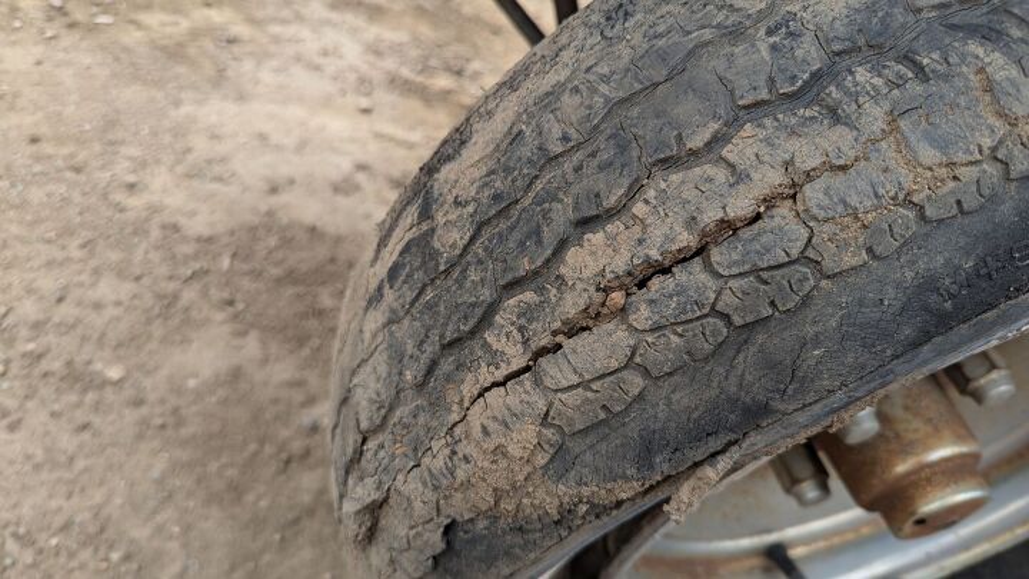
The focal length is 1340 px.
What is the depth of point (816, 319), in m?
0.464
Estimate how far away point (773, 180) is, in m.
0.464
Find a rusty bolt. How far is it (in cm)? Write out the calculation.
Pixel: (982, 378)
Endpoints: (946, 368), (1013, 388)
Size in pixels = √((1013 − 946)² + (388 − 368)²) = 70 px
Real size ≈ 3.2 cm
Distance = focal length × real size ÷ size in pixels = 1340 × 3.2 ÷ 70 = 61.3 cm
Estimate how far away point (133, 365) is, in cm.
69.9
